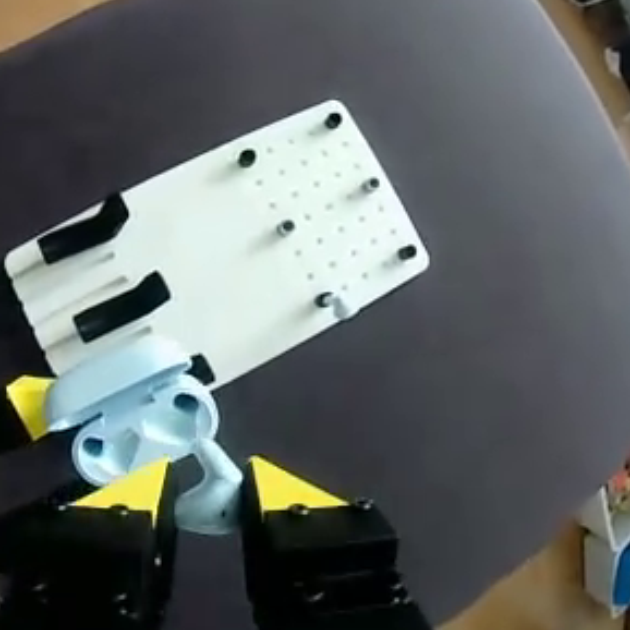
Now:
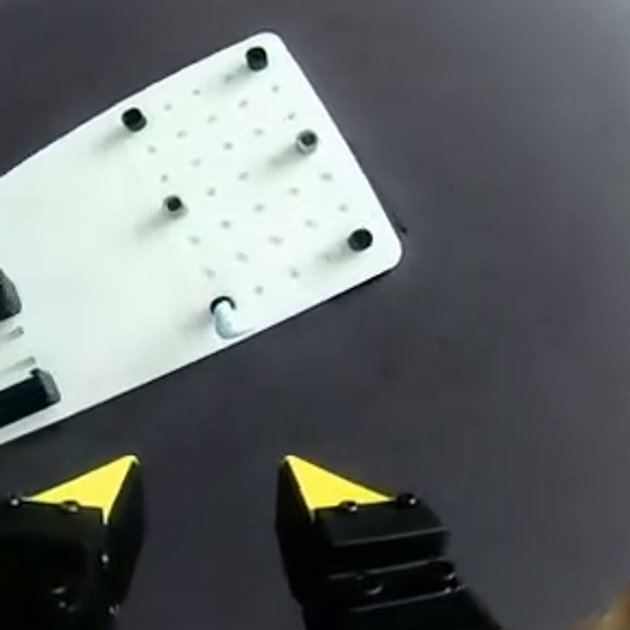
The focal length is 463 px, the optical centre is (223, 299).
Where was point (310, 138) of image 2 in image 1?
[374, 182]
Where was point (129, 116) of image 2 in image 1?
[244, 156]
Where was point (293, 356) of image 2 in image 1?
[367, 333]
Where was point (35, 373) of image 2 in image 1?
[199, 357]
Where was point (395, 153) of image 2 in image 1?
[420, 194]
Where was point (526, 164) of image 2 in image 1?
[497, 201]
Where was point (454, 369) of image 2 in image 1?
[464, 336]
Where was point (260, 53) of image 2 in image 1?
[337, 117]
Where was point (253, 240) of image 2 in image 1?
[339, 252]
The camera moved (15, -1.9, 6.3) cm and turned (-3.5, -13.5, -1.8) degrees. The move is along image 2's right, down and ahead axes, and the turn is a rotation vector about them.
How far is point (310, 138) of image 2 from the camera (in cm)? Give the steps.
In image 1: (374, 182)
Lens distortion: too large to triangulate
Depth ≈ 23.6 cm
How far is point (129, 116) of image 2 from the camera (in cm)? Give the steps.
In image 1: (244, 156)
Lens distortion: too large to triangulate
Depth ≈ 24.6 cm
